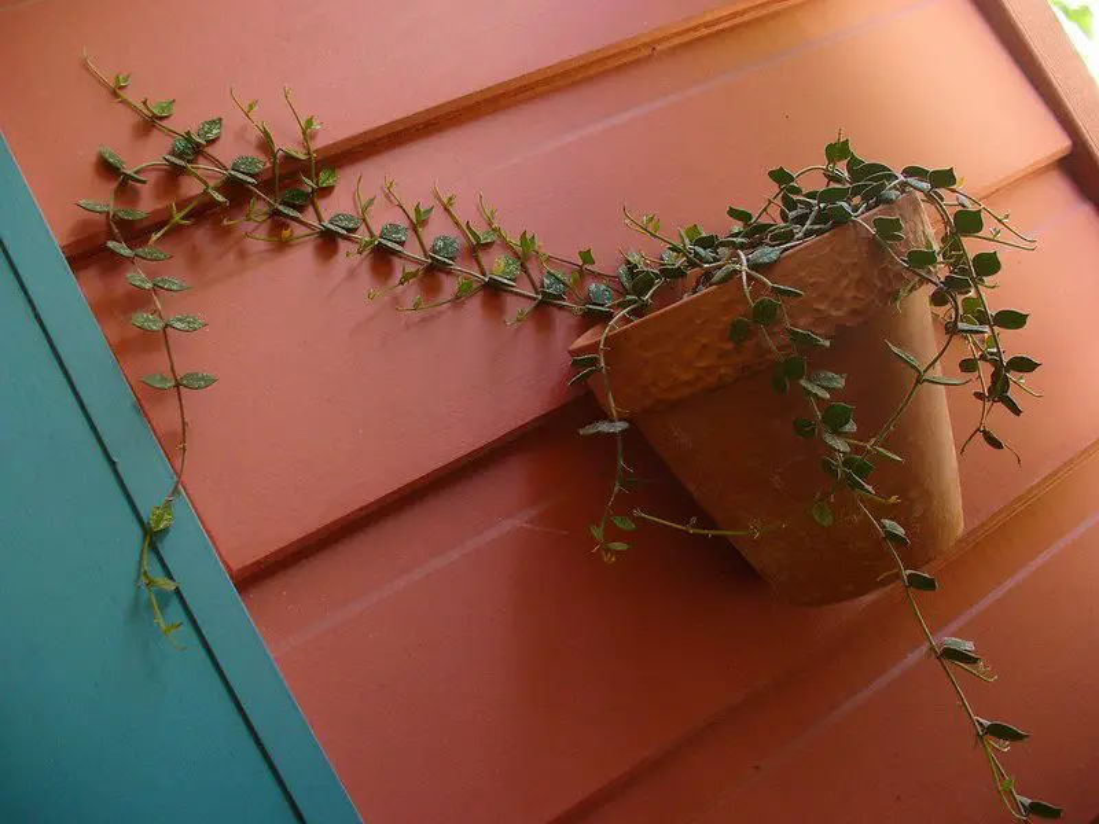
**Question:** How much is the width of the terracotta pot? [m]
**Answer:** 0.170

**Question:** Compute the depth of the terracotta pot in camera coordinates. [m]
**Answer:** 0.757

